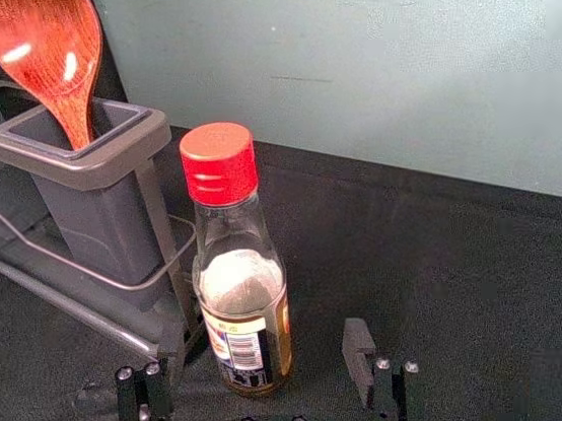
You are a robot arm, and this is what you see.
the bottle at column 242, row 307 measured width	4 cm
